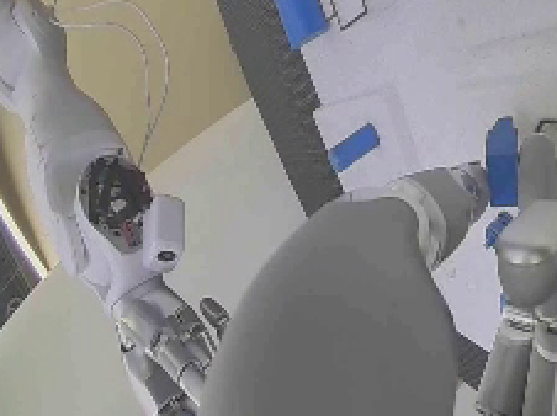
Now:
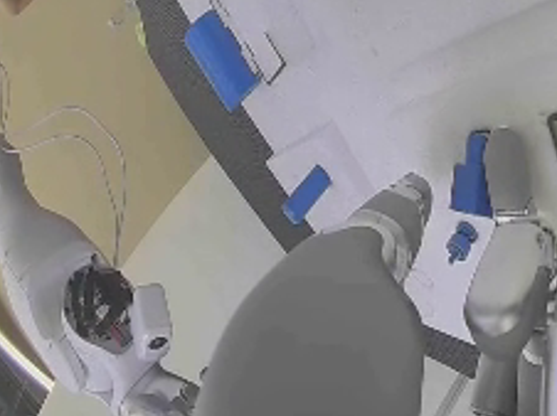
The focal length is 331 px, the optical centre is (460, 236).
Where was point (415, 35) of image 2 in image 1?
[508, 14]
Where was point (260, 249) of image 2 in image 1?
[284, 203]
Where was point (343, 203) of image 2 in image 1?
[385, 167]
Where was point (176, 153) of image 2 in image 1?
[218, 85]
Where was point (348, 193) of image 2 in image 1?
[393, 158]
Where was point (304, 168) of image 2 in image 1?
[353, 124]
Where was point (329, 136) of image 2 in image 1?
[387, 97]
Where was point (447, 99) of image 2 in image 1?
[524, 84]
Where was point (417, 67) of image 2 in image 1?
[500, 47]
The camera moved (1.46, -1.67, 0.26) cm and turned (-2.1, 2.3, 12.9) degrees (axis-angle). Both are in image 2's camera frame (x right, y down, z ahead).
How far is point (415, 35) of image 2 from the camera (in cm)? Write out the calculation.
Match in image 1: (508, 14)
Lens distortion: too large to triangulate
Depth by eye ≈ 11.6 cm
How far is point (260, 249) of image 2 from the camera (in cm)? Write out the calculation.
Match in image 1: (284, 203)
Lens distortion: too large to triangulate
Depth by eye ≈ 122.6 cm
